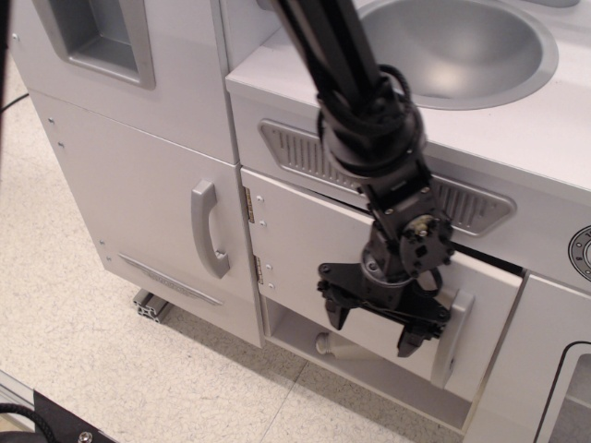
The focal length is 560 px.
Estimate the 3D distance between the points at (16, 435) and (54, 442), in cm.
1.9
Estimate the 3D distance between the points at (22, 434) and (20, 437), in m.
0.002
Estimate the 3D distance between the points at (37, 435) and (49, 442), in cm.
0.8
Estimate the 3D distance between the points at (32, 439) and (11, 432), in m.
0.01
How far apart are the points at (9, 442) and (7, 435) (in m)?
0.004
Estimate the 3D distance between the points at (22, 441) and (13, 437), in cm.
0.5
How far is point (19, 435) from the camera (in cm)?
25.8
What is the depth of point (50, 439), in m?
0.26
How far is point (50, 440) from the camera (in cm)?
25.6
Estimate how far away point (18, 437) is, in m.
0.26
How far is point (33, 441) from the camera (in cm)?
25.5
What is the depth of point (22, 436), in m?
0.26
